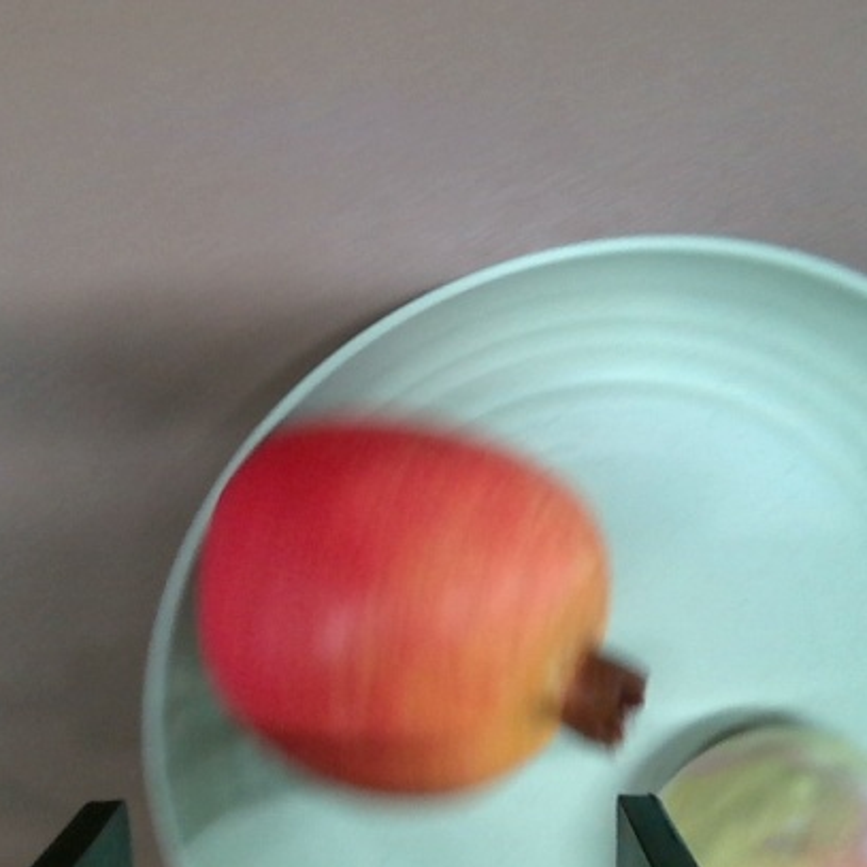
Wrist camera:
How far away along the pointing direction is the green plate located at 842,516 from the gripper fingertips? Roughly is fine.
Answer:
5cm
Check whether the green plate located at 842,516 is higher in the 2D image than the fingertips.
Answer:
yes
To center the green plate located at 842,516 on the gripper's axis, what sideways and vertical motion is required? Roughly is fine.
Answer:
right: 11cm and up: 5cm
